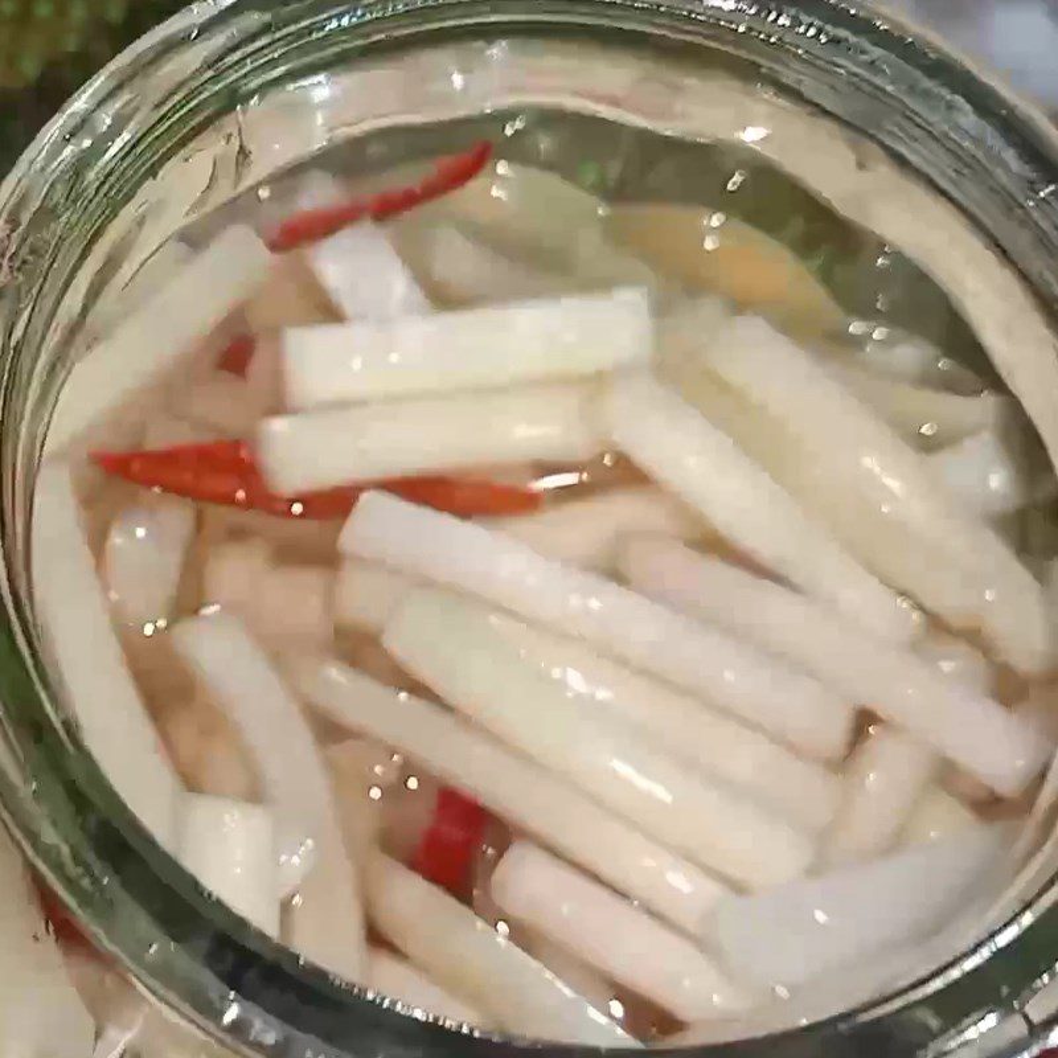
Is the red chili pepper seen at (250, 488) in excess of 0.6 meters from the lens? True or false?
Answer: false
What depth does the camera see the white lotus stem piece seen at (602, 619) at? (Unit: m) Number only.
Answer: 0.230
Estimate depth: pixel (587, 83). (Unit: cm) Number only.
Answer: 26.2
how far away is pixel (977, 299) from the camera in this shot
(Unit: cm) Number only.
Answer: 25.3
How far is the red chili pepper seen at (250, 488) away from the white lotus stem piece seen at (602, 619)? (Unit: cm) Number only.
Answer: 3.6
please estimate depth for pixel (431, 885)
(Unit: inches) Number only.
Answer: 8.9
